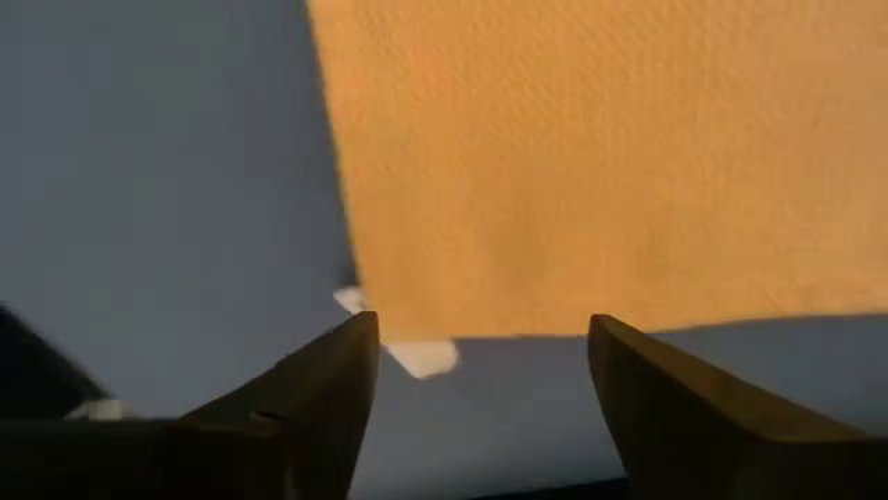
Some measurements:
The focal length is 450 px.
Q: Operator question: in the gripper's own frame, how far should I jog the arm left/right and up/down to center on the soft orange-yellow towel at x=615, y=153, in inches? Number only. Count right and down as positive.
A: [1.5, -1.4]
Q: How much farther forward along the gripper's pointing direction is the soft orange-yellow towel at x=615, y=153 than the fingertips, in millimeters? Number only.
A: 37
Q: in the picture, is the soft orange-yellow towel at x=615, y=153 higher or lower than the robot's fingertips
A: higher
